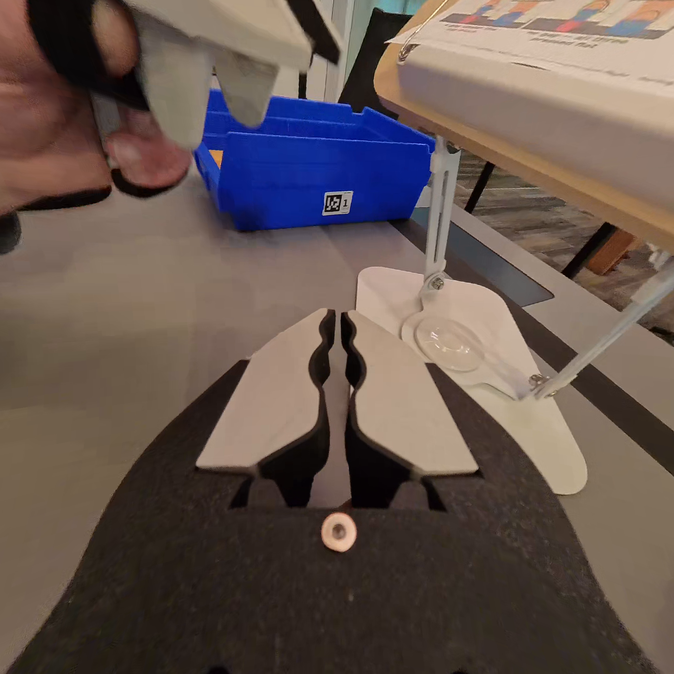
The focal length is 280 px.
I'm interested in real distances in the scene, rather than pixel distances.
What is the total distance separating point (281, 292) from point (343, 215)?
17.5 cm

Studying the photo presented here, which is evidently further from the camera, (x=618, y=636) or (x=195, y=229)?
(x=195, y=229)

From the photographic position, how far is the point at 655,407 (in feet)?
0.819

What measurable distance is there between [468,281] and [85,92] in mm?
354

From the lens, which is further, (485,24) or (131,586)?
(485,24)

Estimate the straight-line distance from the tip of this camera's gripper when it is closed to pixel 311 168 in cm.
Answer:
24.9

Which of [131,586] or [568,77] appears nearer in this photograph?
[131,586]

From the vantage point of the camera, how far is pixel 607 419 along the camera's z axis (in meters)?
0.232

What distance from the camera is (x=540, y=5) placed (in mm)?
144

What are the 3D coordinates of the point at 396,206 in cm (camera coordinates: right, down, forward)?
(8.7, -19.0, 41.3)

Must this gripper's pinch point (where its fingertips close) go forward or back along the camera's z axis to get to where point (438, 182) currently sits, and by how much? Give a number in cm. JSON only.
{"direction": "forward", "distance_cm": 6.7}

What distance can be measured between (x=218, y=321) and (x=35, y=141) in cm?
13.9

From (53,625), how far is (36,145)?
0.194m

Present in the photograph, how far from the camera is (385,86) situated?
202 millimetres

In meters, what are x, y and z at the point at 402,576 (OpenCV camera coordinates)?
(0.010, 0.037, 0.044)

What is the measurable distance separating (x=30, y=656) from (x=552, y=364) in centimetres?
33.5

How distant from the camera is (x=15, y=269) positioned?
0.243 m

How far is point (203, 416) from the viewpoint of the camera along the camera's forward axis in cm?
7.4

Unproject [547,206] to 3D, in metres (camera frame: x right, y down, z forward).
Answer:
(2.263, -1.399, 3.041)

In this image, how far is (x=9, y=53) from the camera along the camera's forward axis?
0.322 feet

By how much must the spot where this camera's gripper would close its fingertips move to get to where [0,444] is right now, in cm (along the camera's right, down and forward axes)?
(-18.4, 6.9, 1.1)

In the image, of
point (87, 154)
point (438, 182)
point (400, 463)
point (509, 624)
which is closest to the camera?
point (509, 624)

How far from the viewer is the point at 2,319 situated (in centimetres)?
20.7

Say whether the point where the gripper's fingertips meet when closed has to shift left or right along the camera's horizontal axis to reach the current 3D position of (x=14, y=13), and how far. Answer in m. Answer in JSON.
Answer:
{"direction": "left", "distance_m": 0.102}

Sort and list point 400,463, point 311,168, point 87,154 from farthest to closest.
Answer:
point 311,168 > point 87,154 > point 400,463

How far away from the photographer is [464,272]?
14.20 inches

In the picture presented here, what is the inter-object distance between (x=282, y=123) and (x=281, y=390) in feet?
1.662
